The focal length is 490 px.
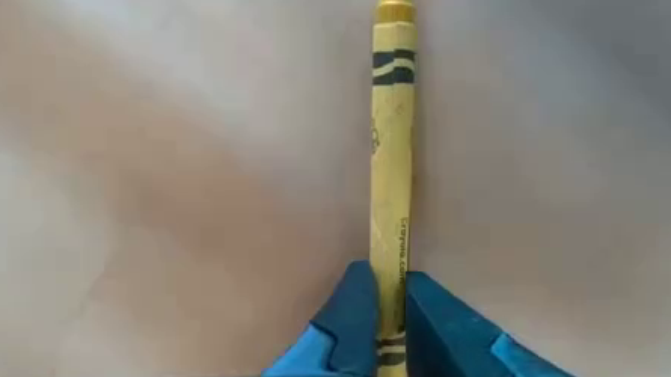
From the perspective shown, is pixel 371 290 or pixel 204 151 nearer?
pixel 371 290

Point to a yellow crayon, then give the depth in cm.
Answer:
[389, 145], 10.2 cm

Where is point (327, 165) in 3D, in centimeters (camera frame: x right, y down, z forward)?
(-0.1, -0.5, 10.9)

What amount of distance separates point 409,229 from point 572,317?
43 mm

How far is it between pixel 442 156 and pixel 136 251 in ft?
0.248

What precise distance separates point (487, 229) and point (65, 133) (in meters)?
0.099

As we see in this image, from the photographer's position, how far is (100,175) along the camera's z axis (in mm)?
116

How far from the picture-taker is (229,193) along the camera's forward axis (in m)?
0.113

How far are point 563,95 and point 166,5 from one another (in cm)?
8.6

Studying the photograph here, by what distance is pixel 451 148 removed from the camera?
10.5 cm

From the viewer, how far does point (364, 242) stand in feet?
0.367

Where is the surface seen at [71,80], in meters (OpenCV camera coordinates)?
(-0.059, -0.024, 0.113)

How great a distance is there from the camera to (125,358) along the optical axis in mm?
125

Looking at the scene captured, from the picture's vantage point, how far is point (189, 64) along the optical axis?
10.9 cm

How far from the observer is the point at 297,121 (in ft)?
0.355

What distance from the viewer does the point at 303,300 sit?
116mm

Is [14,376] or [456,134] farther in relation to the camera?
[14,376]
